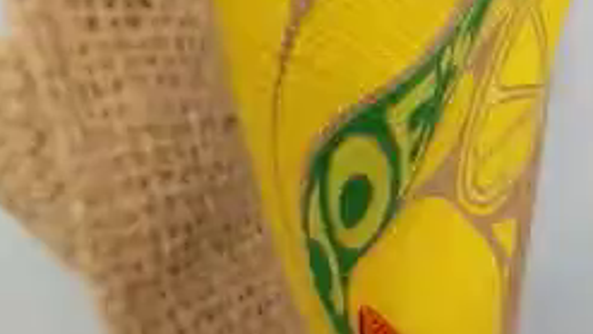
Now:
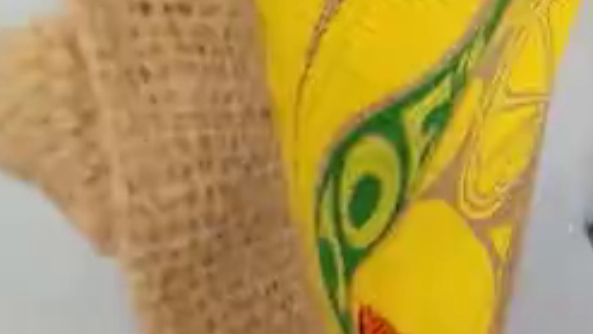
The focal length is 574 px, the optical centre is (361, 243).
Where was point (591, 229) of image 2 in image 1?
out of view
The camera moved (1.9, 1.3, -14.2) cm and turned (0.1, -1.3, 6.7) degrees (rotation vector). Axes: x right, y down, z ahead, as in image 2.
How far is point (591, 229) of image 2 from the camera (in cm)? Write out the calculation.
Match in image 1: out of view, so can't triangulate
Depth: about 55.6 cm
